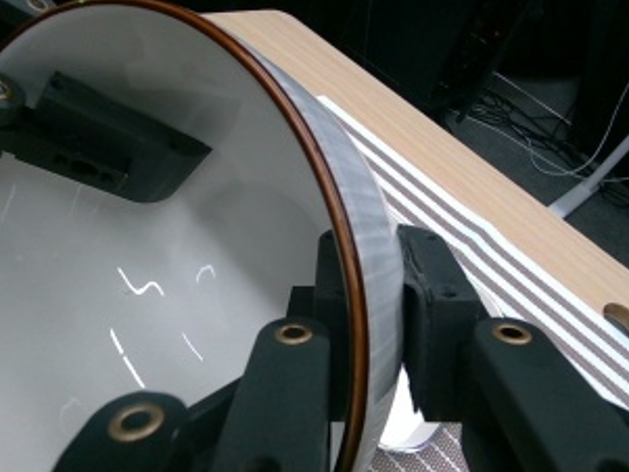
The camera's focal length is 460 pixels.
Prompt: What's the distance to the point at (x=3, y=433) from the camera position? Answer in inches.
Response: Roughly 5.4 in.

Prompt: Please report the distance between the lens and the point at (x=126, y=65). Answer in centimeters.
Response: The point at (x=126, y=65) sits about 10.6 cm away.

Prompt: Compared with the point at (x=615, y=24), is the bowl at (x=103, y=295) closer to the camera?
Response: yes

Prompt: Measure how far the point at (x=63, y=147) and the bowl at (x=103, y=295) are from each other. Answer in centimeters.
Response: That's roughly 7.8 cm.

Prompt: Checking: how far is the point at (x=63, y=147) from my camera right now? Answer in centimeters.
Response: The camera is 10.4 cm from the point at (x=63, y=147).

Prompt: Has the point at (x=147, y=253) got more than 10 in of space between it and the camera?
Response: no

